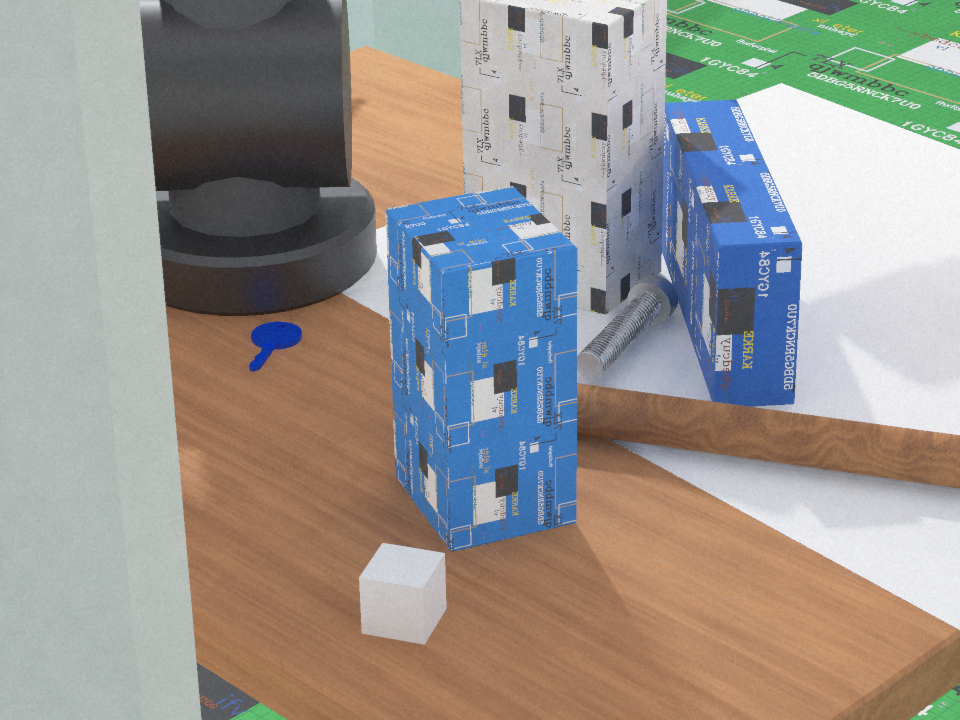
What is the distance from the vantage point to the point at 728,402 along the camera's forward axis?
1205mm

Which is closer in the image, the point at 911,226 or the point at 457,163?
the point at 911,226

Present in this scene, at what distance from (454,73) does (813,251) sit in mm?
1770

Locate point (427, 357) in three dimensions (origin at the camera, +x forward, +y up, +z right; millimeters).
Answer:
(1070, 1, -23)

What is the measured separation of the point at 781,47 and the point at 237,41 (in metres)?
2.487

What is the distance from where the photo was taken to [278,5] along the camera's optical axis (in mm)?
1276

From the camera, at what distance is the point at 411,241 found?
1.060 meters

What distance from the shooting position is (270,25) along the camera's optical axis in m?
1.271

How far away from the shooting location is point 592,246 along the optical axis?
1283 millimetres

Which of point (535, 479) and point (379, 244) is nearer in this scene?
point (535, 479)

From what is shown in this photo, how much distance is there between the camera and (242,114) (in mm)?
1266

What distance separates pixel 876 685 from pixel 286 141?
0.457 meters

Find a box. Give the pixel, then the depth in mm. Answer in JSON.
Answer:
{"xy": [483, 365], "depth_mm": 1056}

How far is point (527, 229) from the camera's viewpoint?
106.3 centimetres

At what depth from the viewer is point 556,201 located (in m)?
1.284

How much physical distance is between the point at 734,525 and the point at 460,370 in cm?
15.5

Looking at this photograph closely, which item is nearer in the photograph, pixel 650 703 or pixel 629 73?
pixel 650 703

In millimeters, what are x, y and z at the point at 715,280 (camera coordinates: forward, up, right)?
(1181, 39, 115)
